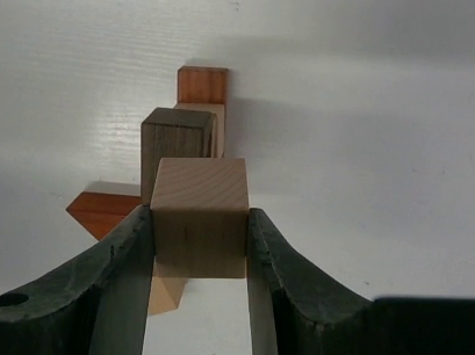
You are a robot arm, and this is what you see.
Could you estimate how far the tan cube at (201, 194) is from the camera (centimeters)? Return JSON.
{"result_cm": 14.2}
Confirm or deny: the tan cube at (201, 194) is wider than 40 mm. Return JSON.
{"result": false}
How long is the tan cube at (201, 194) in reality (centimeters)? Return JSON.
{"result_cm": 4.0}
